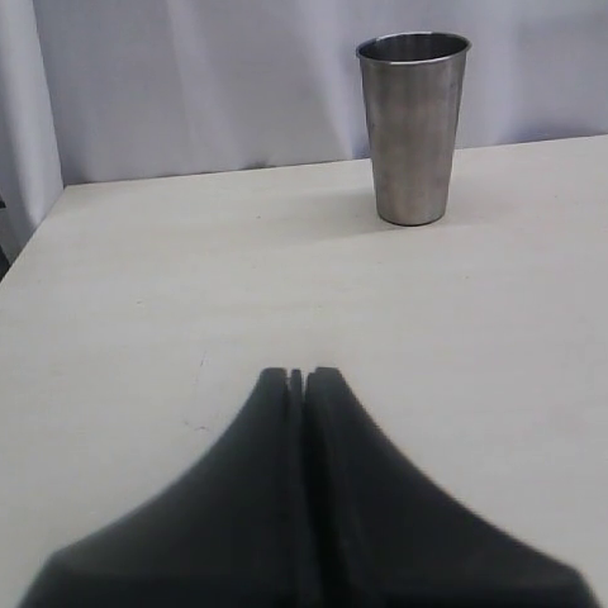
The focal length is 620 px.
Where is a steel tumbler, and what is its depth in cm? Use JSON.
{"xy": [414, 127], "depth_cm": 50.7}
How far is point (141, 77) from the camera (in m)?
0.65
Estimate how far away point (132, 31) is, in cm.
62.6
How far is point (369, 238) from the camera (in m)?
0.55
